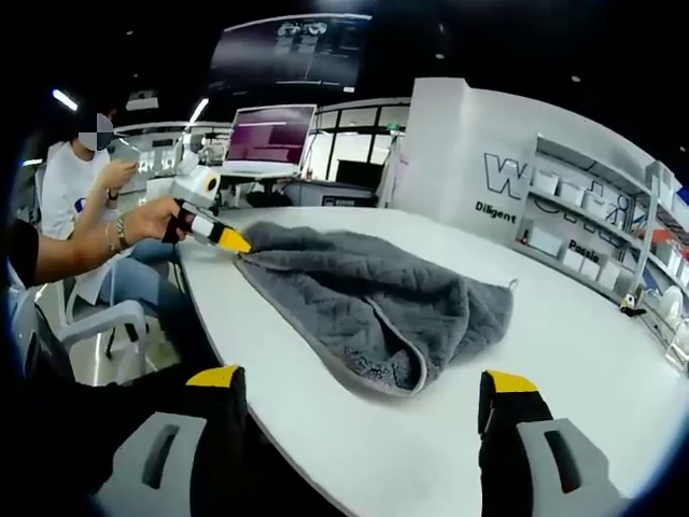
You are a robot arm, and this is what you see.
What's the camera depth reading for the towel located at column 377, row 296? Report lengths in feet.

0.8

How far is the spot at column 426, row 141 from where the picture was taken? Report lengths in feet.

8.1

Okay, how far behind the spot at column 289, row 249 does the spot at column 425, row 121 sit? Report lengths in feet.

6.8

